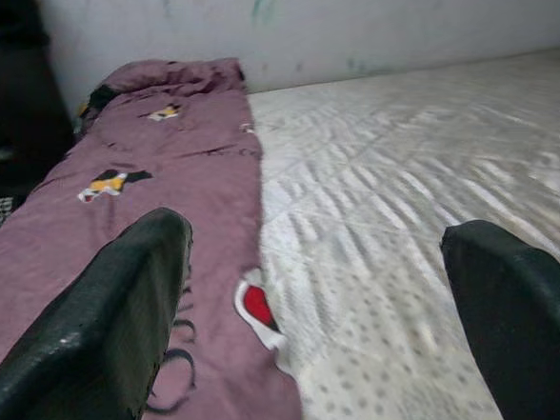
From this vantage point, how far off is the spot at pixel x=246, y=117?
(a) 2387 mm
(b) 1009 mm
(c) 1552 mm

(b) 1009 mm

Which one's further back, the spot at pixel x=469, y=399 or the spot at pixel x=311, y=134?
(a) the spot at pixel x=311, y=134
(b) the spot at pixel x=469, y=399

(a) the spot at pixel x=311, y=134

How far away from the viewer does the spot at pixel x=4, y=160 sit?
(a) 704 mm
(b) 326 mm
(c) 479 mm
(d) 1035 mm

(d) 1035 mm

